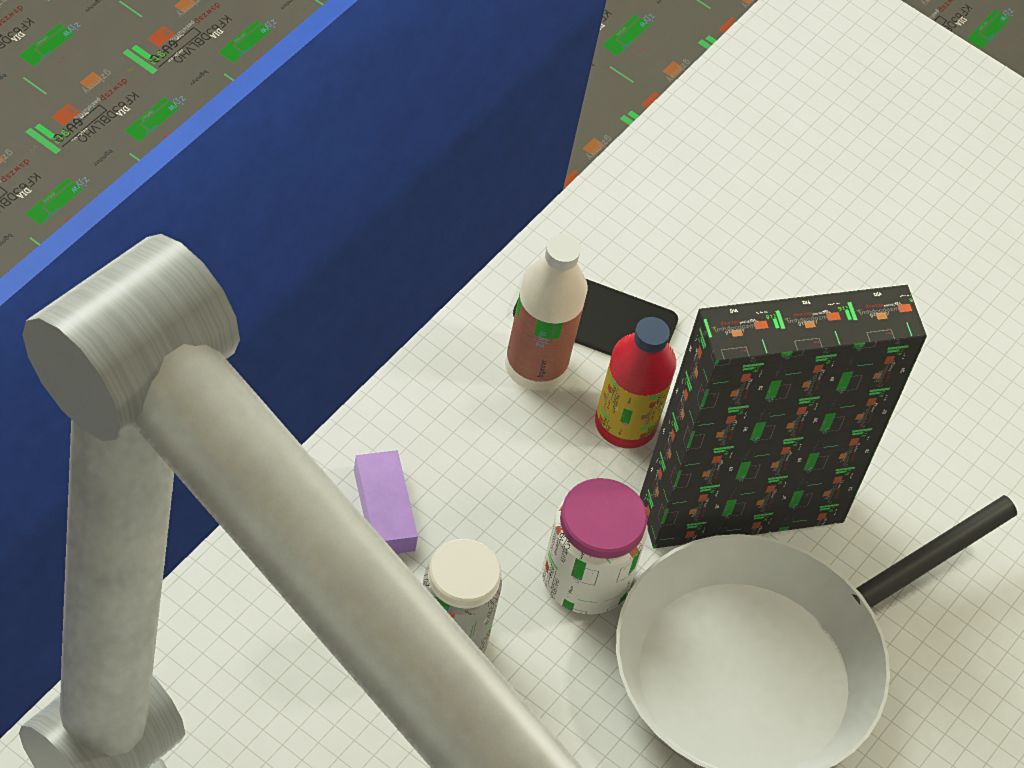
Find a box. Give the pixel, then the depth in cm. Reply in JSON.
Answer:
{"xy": [779, 413], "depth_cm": 221.1}

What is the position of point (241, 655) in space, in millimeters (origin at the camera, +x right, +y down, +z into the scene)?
(-232, 232, 2251)

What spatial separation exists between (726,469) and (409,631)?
796mm

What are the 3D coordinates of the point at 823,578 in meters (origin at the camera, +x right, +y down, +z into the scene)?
(0.276, 0.172, 2.328)

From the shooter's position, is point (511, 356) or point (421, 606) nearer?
point (421, 606)

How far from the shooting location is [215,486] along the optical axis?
1.528 metres

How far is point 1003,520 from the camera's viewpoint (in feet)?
7.704

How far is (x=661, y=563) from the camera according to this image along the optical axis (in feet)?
7.565

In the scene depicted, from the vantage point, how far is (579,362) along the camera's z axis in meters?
2.468

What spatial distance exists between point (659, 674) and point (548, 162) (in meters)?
1.132

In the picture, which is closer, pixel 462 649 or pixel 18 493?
pixel 462 649

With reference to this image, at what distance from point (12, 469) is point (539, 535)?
0.514 m

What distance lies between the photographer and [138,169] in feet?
7.737

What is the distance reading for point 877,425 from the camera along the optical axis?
2266mm

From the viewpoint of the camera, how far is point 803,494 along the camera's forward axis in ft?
7.680

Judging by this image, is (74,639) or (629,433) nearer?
(74,639)

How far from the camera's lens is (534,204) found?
333.9 cm

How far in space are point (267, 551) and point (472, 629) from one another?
69.6 centimetres

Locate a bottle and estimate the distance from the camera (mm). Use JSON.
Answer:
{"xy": [547, 317], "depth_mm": 2348}
